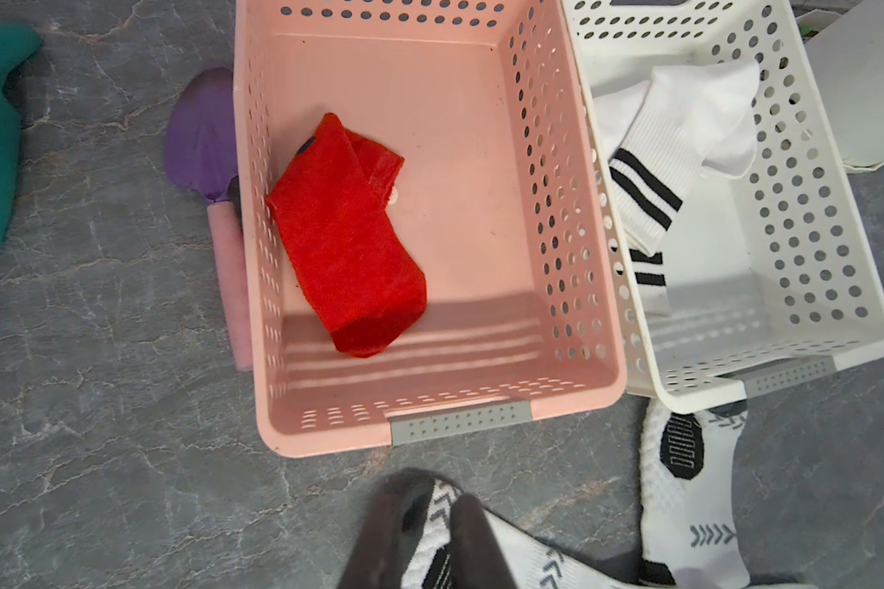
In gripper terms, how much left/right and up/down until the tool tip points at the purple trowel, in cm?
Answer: Left: 14.2 centimetres, then up: 2.7 centimetres
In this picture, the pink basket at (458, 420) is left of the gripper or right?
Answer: Right
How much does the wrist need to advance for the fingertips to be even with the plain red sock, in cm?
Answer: About 21.0 centimetres
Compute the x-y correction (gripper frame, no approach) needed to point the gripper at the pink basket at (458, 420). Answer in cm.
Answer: Right: 2.3 centimetres, then down: 8.6 centimetres
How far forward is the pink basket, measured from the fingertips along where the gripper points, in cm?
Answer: About 11.8 centimetres
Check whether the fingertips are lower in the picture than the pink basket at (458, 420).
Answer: Yes
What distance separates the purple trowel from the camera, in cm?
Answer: About 29.5 centimetres
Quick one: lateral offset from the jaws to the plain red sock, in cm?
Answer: Left: 4.5 centimetres
